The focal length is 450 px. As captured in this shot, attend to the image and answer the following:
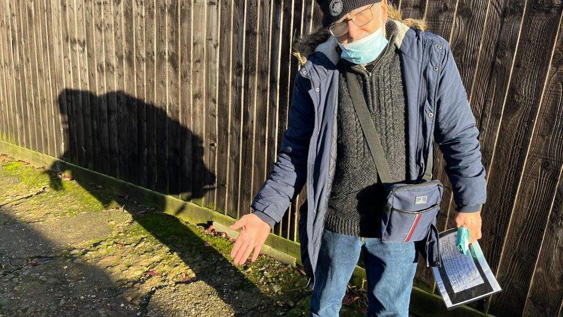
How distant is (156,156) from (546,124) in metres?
3.59

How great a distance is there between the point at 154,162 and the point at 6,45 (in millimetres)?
3077

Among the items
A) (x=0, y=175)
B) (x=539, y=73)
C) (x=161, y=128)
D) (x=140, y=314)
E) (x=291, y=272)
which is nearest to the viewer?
(x=539, y=73)

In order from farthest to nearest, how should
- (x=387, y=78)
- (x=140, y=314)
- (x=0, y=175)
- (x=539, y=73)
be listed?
(x=0, y=175), (x=140, y=314), (x=539, y=73), (x=387, y=78)

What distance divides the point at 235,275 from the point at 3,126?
4.86 m

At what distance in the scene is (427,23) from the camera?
2.92m

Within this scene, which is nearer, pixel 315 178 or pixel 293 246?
pixel 315 178

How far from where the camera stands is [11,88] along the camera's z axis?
6.22 meters

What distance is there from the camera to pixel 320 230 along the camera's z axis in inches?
85.0

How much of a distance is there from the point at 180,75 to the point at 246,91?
2.72 feet

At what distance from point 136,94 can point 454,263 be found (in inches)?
147

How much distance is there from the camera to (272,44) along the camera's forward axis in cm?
364

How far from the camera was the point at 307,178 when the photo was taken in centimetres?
213

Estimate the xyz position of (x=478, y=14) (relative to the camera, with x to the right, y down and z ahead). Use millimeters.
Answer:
(1184, -866, 2715)

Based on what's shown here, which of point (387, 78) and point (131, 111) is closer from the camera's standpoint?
point (387, 78)

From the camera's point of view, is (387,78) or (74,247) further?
(74,247)

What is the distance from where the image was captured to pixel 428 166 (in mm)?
2092

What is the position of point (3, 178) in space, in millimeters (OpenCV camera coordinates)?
(-3544, 257, 5754)

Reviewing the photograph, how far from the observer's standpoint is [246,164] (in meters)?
4.08

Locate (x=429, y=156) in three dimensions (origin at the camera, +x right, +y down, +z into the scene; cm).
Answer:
(67, -1, 206)

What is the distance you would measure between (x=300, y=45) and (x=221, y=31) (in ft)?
6.19

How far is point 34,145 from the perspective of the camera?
622 cm

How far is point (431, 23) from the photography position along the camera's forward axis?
9.50 feet
